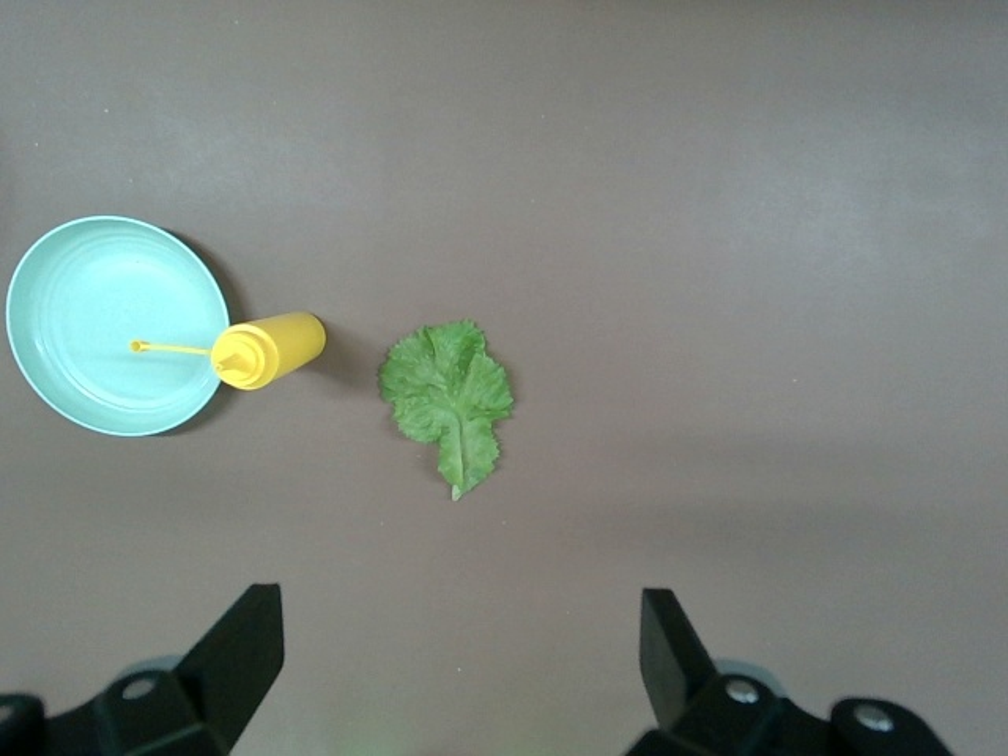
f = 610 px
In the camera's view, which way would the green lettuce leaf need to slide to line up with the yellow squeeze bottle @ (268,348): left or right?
Left.
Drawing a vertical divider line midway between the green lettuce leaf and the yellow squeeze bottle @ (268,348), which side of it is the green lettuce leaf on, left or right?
Right.
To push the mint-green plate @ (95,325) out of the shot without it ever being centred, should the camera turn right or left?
Right.
